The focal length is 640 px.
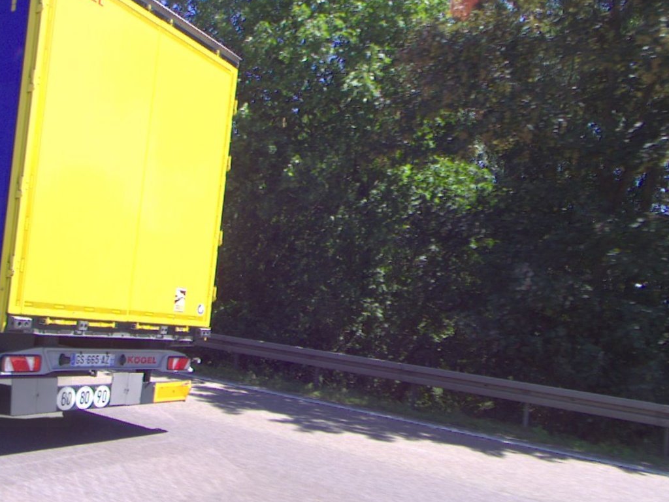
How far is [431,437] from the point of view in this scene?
8698mm

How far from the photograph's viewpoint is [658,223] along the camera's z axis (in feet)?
34.1

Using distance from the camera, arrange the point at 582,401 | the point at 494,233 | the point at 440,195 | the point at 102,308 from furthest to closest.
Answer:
the point at 440,195, the point at 494,233, the point at 582,401, the point at 102,308

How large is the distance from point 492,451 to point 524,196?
214 inches

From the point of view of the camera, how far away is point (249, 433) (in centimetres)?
730

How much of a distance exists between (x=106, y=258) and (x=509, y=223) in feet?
28.8

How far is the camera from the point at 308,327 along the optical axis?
14.2 meters

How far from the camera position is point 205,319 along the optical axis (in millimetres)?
5496

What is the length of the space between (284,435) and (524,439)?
4165 mm

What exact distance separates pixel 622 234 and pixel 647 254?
2.34m

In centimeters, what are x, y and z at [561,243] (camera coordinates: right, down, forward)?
(381, -9, 1136)

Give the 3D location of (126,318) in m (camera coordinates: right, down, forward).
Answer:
(-1.53, 0.47, 4.60)

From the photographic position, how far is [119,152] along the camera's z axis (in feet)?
14.8

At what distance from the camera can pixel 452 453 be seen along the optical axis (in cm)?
781

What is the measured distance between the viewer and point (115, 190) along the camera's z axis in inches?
177

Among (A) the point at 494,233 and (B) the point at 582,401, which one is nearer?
(B) the point at 582,401

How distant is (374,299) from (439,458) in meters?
6.19

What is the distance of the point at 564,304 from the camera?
35.7ft

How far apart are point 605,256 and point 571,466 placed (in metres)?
4.57

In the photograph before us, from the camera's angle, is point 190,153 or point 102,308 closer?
point 102,308

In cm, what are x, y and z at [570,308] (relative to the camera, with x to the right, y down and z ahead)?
(409, 100, 1162)

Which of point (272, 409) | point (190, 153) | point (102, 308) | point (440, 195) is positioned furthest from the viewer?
point (440, 195)

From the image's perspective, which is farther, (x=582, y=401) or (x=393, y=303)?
(x=393, y=303)
